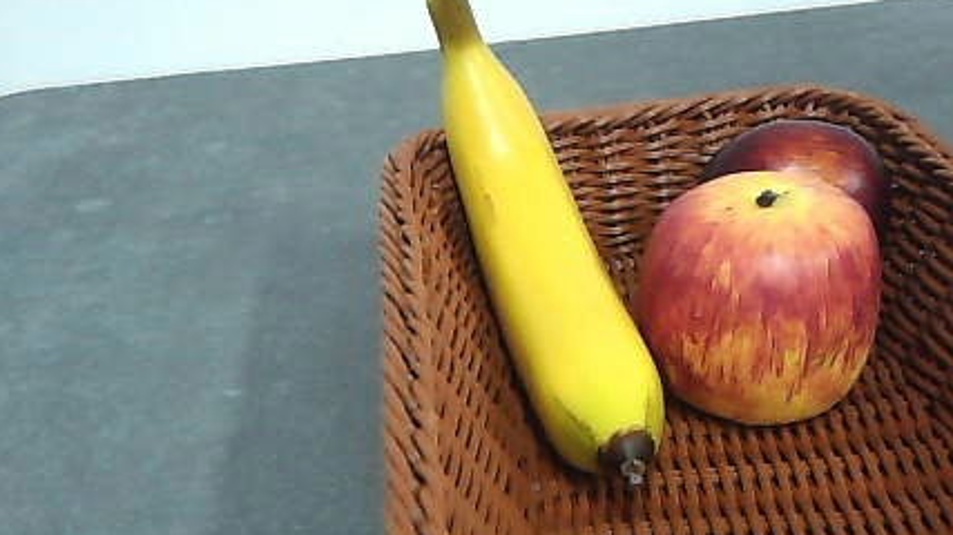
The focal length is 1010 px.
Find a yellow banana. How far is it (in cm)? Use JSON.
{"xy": [585, 364], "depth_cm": 28.0}
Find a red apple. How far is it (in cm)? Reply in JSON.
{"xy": [759, 275], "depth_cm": 28.0}
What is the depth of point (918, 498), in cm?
28.3
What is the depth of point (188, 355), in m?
0.40
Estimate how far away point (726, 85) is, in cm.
59.5
